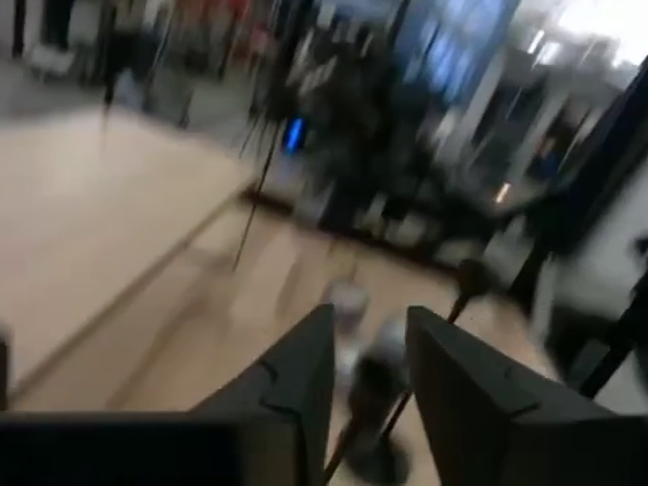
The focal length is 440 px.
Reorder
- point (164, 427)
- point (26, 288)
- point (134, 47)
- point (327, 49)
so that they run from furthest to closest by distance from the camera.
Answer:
1. point (134, 47)
2. point (327, 49)
3. point (26, 288)
4. point (164, 427)

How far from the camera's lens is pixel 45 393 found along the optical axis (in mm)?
304

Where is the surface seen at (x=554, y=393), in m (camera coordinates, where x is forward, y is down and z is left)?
(0.063, 0.022, -0.034)

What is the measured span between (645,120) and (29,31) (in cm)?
424.8

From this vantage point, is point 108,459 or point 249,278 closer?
point 108,459

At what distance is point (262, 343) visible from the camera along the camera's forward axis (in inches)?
16.06

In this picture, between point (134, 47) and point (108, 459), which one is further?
point (134, 47)

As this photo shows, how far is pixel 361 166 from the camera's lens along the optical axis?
2.461 feet

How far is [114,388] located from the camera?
324 mm

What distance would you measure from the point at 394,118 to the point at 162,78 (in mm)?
3168

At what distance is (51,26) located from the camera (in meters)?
3.456

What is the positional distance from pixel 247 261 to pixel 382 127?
341 mm

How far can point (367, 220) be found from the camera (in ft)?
2.356

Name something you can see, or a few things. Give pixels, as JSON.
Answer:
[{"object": "holder", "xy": [369, 392]}]

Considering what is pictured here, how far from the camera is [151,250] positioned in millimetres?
300

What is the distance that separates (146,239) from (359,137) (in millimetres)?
479

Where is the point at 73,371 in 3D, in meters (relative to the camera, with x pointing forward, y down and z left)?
(0.324, 0.096, 0.186)

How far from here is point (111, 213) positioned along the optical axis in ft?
1.059
